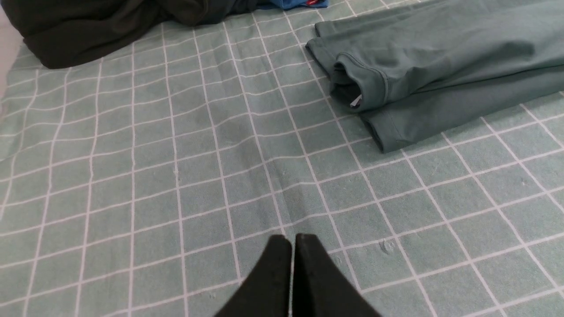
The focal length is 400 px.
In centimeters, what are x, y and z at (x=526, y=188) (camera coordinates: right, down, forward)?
(22.1, 2.3, 36.4)

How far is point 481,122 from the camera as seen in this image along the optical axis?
0.421 meters

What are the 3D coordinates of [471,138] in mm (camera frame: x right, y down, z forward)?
(191, -26, 409)

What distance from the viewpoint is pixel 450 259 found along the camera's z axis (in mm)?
330

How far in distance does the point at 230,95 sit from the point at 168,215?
17.7 centimetres

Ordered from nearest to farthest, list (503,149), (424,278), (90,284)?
(424,278)
(90,284)
(503,149)

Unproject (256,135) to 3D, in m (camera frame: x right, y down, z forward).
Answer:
(-0.031, -0.032, 0.446)

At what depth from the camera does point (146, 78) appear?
0.551 m

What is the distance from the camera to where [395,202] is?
1.221ft

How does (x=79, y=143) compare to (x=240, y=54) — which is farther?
(x=240, y=54)

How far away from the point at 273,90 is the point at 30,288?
331mm

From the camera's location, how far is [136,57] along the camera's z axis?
1.924ft

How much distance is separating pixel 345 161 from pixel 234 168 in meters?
0.118

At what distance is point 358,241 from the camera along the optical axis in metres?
0.351

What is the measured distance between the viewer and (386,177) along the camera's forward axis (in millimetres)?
392

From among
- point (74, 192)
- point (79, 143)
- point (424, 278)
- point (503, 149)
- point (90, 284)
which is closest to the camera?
point (424, 278)

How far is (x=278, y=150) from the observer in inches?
16.89

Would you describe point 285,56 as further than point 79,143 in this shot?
Yes

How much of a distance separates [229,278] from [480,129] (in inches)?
11.57

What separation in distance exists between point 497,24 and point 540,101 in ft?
0.310

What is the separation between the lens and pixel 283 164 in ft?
1.358

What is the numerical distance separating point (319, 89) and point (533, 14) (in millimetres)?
248

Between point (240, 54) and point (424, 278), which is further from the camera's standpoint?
point (240, 54)
